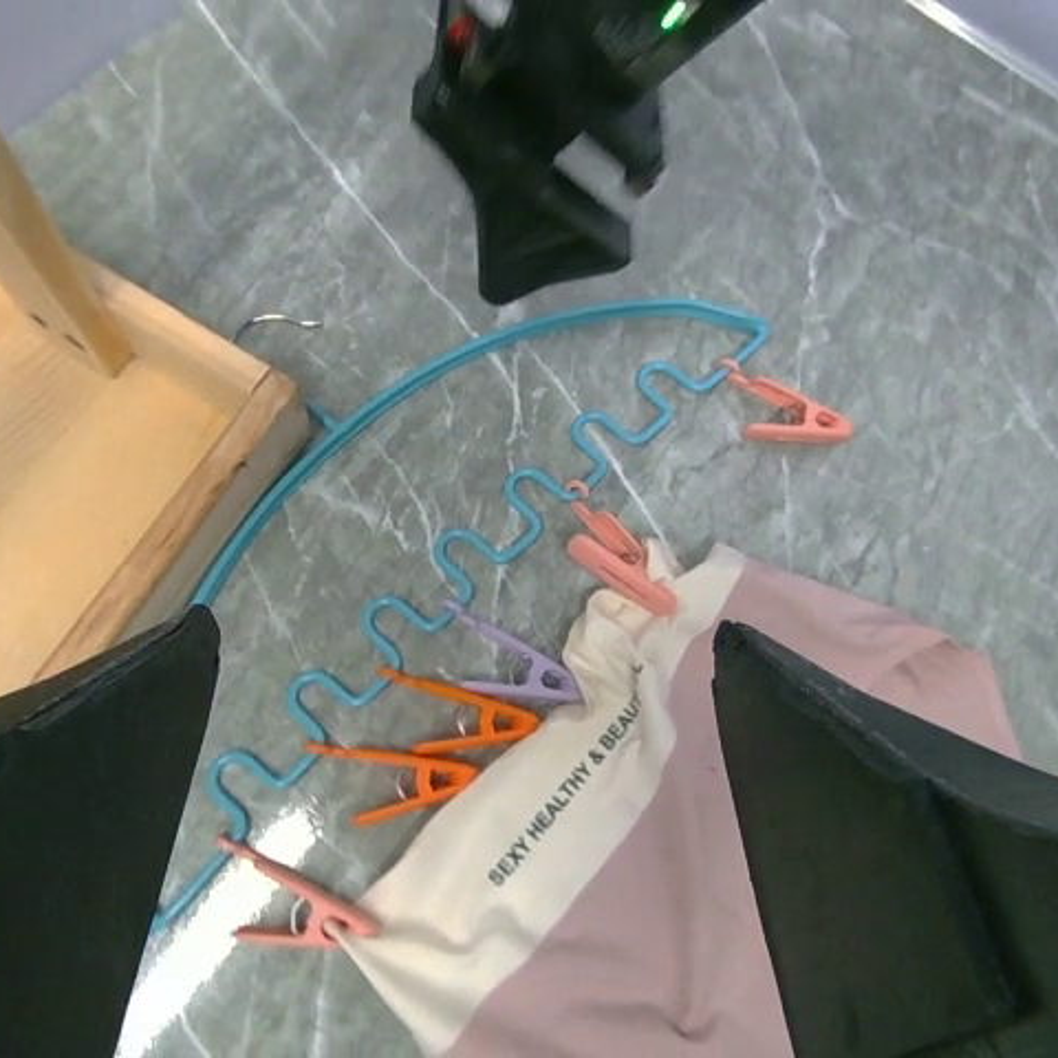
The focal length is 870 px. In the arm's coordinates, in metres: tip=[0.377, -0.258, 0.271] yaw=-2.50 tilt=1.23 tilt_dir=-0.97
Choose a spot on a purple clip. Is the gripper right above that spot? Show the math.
Purple clip: pixel (547, 682)
Spot straight below the gripper: (431, 764)
Offset right in the image ≈ 0.054 m
Offset up in the image ≈ 0.040 m
Image right, in the arm's axes = (cos(yaw), sin(yaw)) = (cos(-2.50), sin(-2.50)) = (-0.801, -0.598)
Image up, in the arm's axes = (-sin(yaw), cos(yaw)) = (0.598, -0.801)
Move = offset right × image right + offset up × image up = 0.054 × (-0.801, -0.598) + 0.040 × (0.598, -0.801) = (-0.019, -0.064) m
Goal = tip + move = (0.377, -0.258) + (-0.019, -0.064) = (0.358, -0.322) m
Length of the move = √((-0.019)² + (-0.064)²) = 0.067 m
Lined up (within 0.02 m)? 0.067 ≥ 0.02, so no
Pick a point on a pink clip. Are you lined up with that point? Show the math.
Pink clip: pixel (331, 913)
Spot straight below the gripper: (431, 764)
Offset right in the image ≈ -0.040 m
Offset up in the image ≈ -0.061 m
Image right, in the arm's axes = (cos(yaw), sin(yaw)) = (cos(-2.50), sin(-2.50)) = (-0.801, -0.598)
Image up, in the arm's axes = (-sin(yaw), cos(yaw)) = (0.598, -0.801)
Move = offset right × image right + offset up × image up = -0.040 × (-0.801, -0.598) + (-0.061) × (0.598, -0.801) = (-0.004, 0.073) m
Goal = tip + move = (0.377, -0.258) + (-0.004, 0.073) = (0.373, -0.185) m
Length of the move = √((-0.004)² + 0.073²) = 0.073 m
Lined up (within 0.02 m)? 0.073 ≥ 0.02, so no
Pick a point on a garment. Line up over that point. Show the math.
Garment: pixel (571, 913)
Spot straight below the gripper: (431, 764)
Offset right in the image ≈ 0.064 m
Offset up in the image ≈ -0.061 m
Image right, in the arm's axes = (cos(yaw), sin(yaw)) = (cos(-2.50), sin(-2.50)) = (-0.801, -0.598)
Image up, in the arm's axes = (-sin(yaw), cos(yaw)) = (0.598, -0.801)
Move = offset right × image right + offset up × image up = 0.064 × (-0.801, -0.598) + (-0.061) × (0.598, -0.801) = (-0.088, 0.011) m
Goal = tip + move = (0.377, -0.258) + (-0.088, 0.011) = (0.289, -0.247) m
Length of the move = √((-0.088)² + 0.011²) = 0.089 m
Lined up before the move (within 0.02 m)? 0.089 ≥ 0.02, so no
